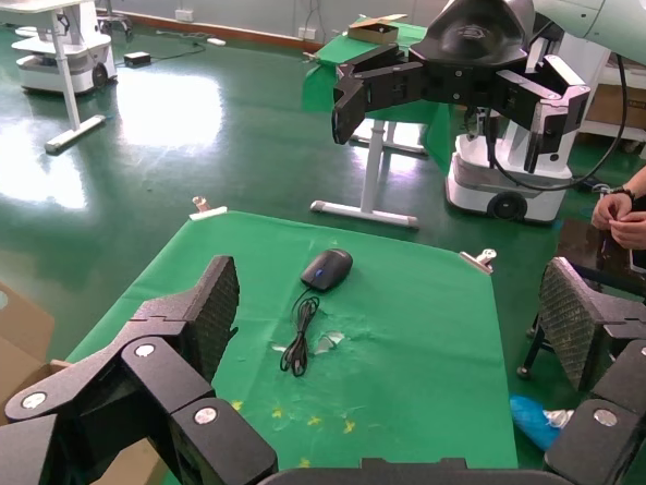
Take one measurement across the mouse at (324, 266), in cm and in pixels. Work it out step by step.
Physical size ≈ 6.1 cm
Edges: (315, 257), (340, 282)
Apparent size = √((340 - 315)² + (282 - 257)²) = 35 px
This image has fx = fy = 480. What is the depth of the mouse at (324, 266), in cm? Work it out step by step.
Depth = focal length × physical size / apparent size = 480 × 6.1 / 35 = 83.7 cm
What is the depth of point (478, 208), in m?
2.460
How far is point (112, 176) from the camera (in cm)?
238.6
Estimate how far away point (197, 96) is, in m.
3.445
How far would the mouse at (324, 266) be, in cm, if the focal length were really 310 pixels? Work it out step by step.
Depth = focal length × physical size / apparent size = 310 × 6.1 / 35 = 54.0 cm
